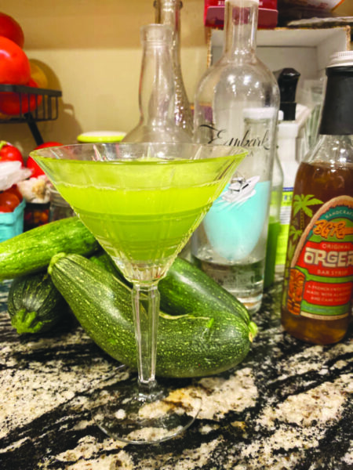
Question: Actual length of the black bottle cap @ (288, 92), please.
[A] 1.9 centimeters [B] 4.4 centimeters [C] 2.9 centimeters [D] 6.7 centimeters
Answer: B

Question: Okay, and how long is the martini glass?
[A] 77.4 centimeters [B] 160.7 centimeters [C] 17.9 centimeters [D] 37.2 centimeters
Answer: C

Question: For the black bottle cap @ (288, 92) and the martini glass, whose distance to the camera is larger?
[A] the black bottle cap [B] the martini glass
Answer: A

